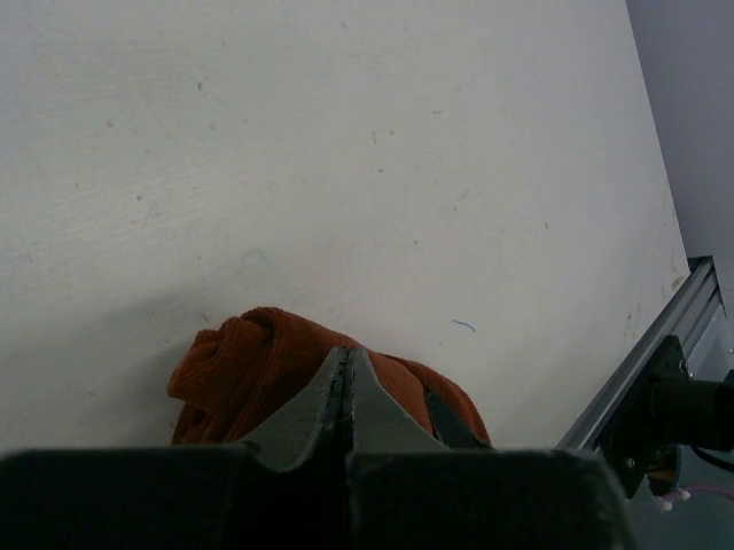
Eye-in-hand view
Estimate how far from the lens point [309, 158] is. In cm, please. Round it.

About 24 centimetres.

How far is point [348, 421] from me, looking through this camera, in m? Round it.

About 0.09 metres.

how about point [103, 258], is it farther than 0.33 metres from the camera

No.

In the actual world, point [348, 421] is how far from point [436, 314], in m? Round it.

About 0.20 metres.

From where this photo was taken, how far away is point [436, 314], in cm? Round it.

About 28 centimetres.

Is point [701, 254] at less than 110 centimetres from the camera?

Yes.

